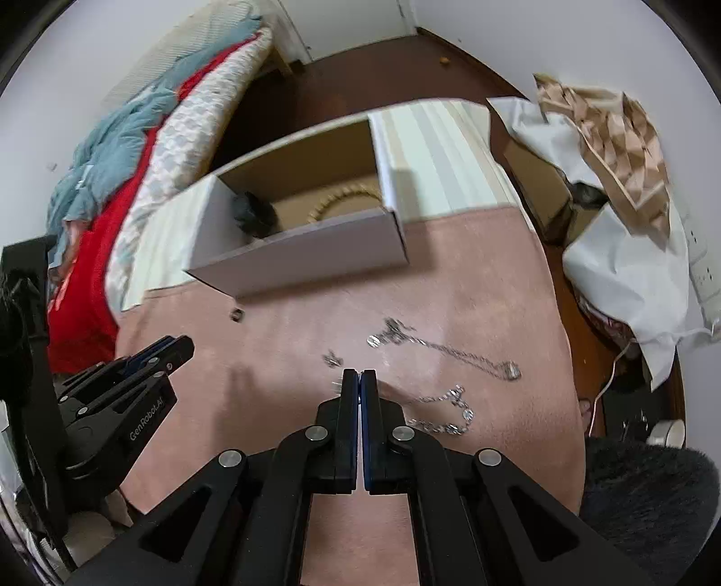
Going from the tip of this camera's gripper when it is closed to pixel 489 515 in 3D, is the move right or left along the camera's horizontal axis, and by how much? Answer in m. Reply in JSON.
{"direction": "right", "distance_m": 0.030}

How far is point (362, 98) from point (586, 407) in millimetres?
1481

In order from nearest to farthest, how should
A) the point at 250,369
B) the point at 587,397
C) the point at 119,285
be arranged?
the point at 250,369 → the point at 119,285 → the point at 587,397

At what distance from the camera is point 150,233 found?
391 mm

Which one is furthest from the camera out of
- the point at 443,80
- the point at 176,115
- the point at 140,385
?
the point at 443,80

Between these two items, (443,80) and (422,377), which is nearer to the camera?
(422,377)

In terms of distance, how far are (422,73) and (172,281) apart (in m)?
1.521

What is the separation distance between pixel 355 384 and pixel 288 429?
132 millimetres

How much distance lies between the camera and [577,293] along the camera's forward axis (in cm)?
50.9

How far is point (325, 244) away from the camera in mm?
189

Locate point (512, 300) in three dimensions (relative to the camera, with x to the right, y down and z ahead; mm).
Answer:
(116, -4, 187)

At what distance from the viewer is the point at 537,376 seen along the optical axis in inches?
6.45

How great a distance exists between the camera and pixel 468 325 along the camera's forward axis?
192 millimetres

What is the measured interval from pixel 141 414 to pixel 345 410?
9.5 centimetres

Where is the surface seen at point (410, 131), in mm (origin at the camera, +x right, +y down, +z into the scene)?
(62, -206, 278)

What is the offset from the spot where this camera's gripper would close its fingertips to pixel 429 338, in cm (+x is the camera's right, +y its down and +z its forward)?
(5.1, -1.3, 6.9)

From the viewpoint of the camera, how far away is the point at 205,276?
8.48 inches

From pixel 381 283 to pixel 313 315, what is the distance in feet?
0.207

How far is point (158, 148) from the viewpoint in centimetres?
50.1

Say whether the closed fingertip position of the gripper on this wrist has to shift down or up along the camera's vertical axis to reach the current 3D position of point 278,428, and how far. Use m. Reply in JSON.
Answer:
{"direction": "down", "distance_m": 0.064}

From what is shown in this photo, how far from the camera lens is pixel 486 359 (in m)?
0.180

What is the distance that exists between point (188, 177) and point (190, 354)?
525mm

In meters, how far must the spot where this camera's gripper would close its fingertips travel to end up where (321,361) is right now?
0.093

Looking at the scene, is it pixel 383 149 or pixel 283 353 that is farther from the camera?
pixel 283 353

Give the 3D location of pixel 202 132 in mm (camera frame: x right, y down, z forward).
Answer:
(-407, -454, 535)

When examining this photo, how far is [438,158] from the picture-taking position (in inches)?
9.93
